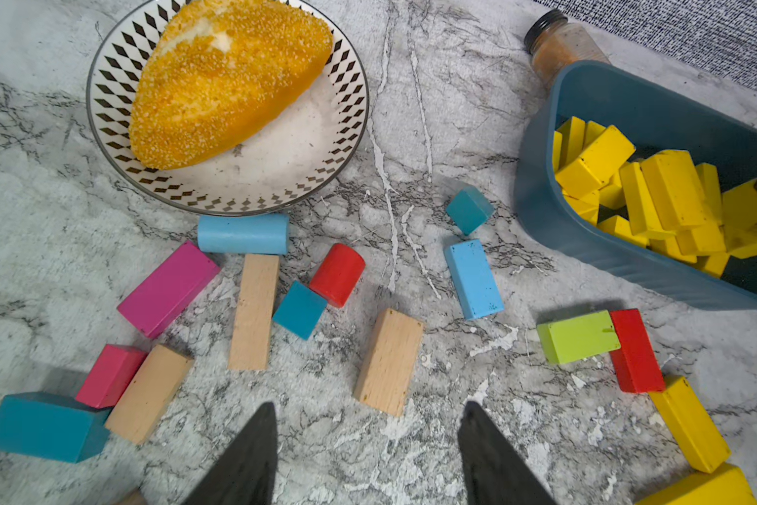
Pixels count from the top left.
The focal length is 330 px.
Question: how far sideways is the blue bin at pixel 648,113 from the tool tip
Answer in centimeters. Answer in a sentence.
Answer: With respect to the gripper tips, the lateral displacement of the blue bin is 26.5 centimetres to the right.

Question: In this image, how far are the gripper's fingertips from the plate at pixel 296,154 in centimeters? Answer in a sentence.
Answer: Measured at the fingertips, my distance to the plate is 21.9 centimetres.

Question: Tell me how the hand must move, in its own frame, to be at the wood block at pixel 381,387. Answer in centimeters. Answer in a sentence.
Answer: Measured from the fingertips in the gripper's own frame, the wood block at pixel 381,387 lies 1.1 centimetres to the right, 9.3 centimetres down and 8.5 centimetres forward.

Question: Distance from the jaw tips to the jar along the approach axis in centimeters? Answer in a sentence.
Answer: The remaining forward travel before the fingers are even with the jar is 30.7 centimetres.

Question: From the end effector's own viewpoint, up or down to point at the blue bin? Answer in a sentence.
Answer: To aim directly at the blue bin, the end effector must shift, in its own camera frame, up.

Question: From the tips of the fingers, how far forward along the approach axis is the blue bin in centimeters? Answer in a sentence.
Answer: The along-axis distance from the fingertips to the blue bin works out to 25.9 centimetres.

